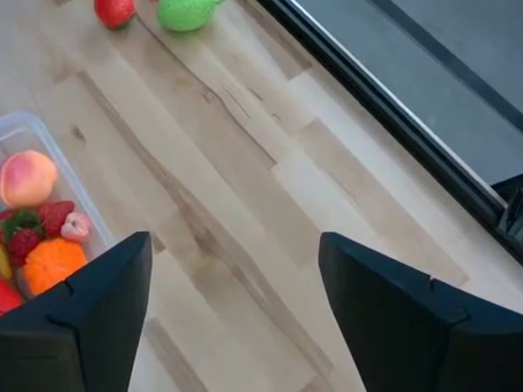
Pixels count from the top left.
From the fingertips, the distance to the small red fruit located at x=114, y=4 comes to 39.2 centimetres.
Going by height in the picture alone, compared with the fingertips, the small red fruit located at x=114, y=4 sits higher.
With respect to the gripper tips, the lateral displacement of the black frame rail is 26.9 centimetres to the right.
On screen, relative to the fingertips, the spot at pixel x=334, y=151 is higher.
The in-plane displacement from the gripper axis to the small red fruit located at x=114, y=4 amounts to 11.9 centimetres to the left and 9.8 centimetres up.
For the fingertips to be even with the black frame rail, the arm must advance 25.0 centimetres.
